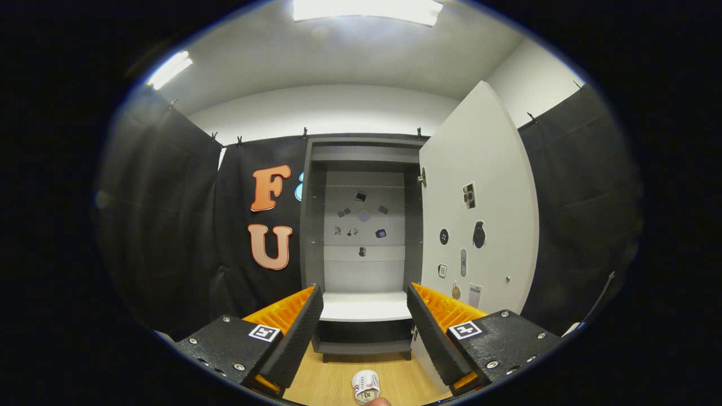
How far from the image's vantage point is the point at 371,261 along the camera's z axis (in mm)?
755

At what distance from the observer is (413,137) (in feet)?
3.786

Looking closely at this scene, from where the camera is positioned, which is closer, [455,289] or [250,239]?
[455,289]

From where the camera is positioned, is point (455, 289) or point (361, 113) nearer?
point (455, 289)

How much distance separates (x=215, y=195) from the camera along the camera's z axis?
929 millimetres

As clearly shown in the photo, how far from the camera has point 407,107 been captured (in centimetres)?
164.8

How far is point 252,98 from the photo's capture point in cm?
152.8

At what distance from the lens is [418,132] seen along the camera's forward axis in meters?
1.166

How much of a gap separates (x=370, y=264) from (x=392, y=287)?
15.9cm

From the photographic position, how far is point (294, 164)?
41.56 inches

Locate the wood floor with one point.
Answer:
(326, 380)

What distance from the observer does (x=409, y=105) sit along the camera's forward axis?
5.448ft

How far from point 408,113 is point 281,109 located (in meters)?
1.326

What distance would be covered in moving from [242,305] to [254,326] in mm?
1241

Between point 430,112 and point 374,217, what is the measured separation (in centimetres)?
167.2

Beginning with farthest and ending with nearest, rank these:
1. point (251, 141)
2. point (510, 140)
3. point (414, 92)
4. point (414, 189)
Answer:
point (414, 92) > point (251, 141) > point (414, 189) > point (510, 140)

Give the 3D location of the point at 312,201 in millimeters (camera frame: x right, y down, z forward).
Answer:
(-168, -34, 561)

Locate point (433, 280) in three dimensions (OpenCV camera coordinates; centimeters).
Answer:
(16.7, 20.1, 41.0)
